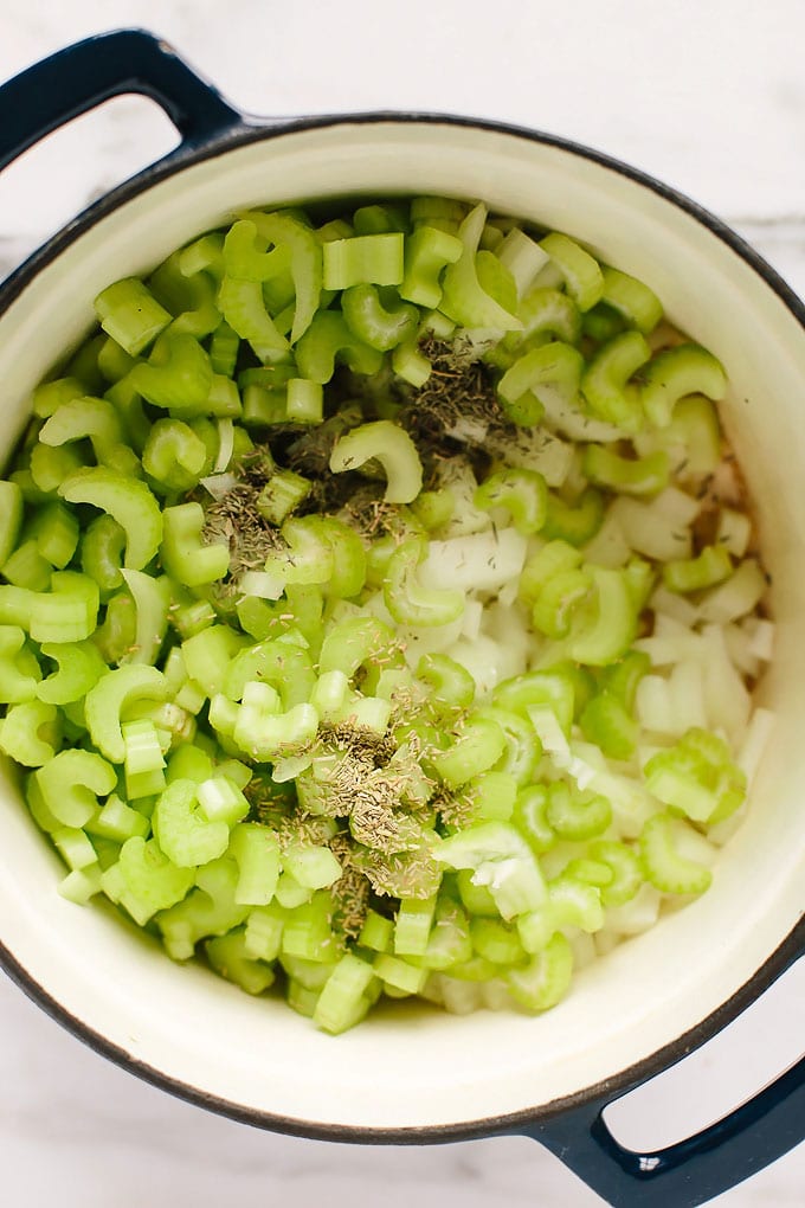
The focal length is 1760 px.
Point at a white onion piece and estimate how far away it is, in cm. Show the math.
Location: (475, 560)
Edge pixels: (419, 572), (527, 550)
Apparent size = √((527 − 419)² + (572 − 550)²) = 110 px
Physical size ≈ 3.2 cm
Distance from the camera = focal length × physical size / apparent size = 1760 × 3.2 / 110 = 51.2 cm
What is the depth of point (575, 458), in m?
0.526
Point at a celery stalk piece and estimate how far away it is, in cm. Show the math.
Location: (470, 287)
Edge pixels: (463, 220), (480, 326)
Apparent size = √((480 − 463)² + (326 − 220)²) = 107 px
Physical size ≈ 2.9 cm
Distance from the camera = focal length × physical size / apparent size = 1760 × 2.9 / 107 = 47.7 cm
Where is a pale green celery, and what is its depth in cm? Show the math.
Location: (300, 263)
Edge pixels: (282, 214), (311, 321)
Apparent size = √((311 − 282)² + (321 − 214)²) = 111 px
Physical size ≈ 2.9 cm
Distance from the camera = focal length × physical size / apparent size = 1760 × 2.9 / 111 = 46.0 cm
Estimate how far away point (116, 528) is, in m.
0.478
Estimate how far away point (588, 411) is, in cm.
51.0
